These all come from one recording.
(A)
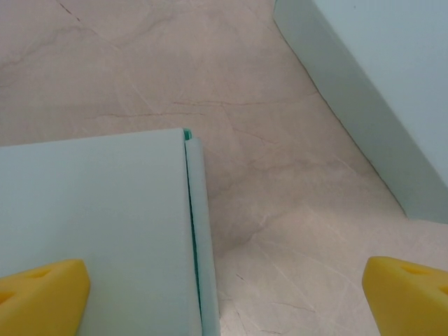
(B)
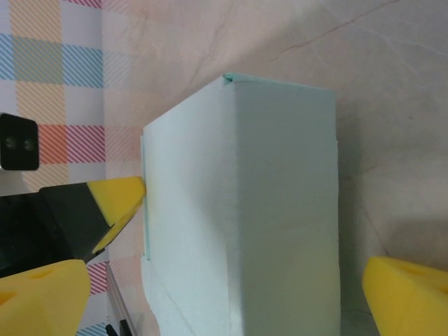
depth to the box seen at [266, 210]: 0.086 meters
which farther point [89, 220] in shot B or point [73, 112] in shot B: point [73, 112] in shot B
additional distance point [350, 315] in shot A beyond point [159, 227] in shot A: 0.056 meters
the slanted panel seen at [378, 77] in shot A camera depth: 0.126 meters
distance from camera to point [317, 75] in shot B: 0.119 meters
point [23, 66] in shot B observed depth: 0.558 meters
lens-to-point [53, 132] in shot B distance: 0.604 meters
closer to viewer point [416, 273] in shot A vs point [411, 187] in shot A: point [416, 273] in shot A
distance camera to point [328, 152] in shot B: 0.094 meters
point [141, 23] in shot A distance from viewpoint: 0.172 meters
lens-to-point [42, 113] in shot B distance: 0.588 meters
